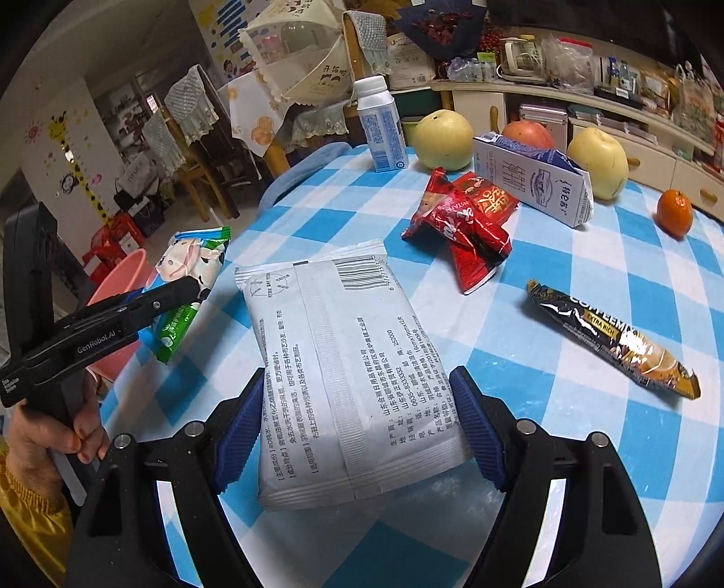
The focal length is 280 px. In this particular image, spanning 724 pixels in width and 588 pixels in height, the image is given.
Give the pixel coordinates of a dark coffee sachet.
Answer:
(611,335)

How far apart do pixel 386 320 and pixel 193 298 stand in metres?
0.140

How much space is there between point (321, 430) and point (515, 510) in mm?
71

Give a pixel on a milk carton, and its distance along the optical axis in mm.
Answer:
(534,177), 207 mm

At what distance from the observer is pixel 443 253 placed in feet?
0.725

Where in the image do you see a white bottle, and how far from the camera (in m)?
[383,131], 0.312 m

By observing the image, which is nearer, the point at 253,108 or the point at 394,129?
the point at 394,129

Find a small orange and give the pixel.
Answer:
(674, 213)

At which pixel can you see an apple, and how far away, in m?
(527, 134), 0.226 m

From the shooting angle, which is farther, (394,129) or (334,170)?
(334,170)

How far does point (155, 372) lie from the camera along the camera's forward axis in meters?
0.222

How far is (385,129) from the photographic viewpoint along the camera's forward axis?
0.309 metres

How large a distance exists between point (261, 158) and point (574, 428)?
1563 millimetres

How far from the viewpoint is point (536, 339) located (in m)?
0.150

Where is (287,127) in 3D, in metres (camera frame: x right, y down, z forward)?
(-0.414, -0.927, 1.255)

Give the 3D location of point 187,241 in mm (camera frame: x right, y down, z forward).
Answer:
(-139, -46, 184)

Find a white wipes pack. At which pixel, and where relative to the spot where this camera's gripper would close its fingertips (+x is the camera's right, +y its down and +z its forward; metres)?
(340, 362), offset (-0.011, -0.010, -0.015)

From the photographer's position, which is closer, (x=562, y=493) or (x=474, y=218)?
(x=562, y=493)

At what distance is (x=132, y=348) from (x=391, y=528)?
13.96 inches

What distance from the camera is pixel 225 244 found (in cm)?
19.2

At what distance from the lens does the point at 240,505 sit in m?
0.125

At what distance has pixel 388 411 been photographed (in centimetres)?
9.8

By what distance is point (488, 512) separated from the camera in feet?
0.316
